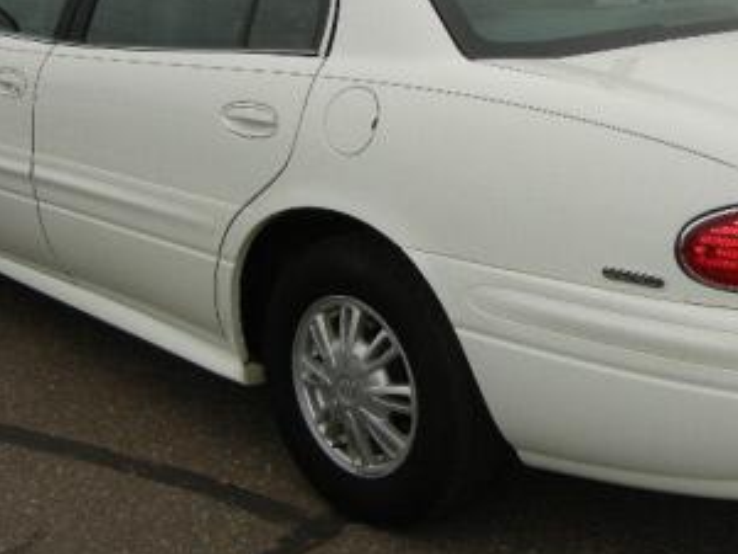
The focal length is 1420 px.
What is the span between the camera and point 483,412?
3.20 m

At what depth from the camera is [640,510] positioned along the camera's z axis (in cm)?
359

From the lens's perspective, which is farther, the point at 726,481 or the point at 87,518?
the point at 87,518

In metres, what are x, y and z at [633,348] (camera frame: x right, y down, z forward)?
(0.52, 0.14, 2.78)

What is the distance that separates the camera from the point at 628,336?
278 cm

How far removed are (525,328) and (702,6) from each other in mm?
1286

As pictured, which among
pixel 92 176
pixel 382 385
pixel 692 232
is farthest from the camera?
pixel 92 176

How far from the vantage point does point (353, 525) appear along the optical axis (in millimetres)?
3553

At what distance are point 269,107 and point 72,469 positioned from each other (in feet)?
3.83

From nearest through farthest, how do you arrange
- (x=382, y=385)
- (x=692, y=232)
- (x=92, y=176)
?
(x=692, y=232) < (x=382, y=385) < (x=92, y=176)

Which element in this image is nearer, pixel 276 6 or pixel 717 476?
pixel 717 476

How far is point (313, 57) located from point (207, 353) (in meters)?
0.89

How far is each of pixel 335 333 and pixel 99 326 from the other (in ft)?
5.72

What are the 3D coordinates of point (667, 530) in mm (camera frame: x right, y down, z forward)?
(735, 622, 3486)

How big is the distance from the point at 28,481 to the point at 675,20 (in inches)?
81.7

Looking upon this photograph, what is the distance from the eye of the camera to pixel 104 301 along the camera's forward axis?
4230mm

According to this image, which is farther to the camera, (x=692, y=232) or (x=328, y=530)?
(x=328, y=530)

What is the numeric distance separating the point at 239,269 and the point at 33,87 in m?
1.06

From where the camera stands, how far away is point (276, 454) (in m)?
3.98

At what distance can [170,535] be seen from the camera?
3.53m

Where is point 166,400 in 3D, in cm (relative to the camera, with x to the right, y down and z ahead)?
(-61, 37, 436)

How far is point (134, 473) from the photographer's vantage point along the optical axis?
3876 mm

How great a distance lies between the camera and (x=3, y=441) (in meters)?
4.07
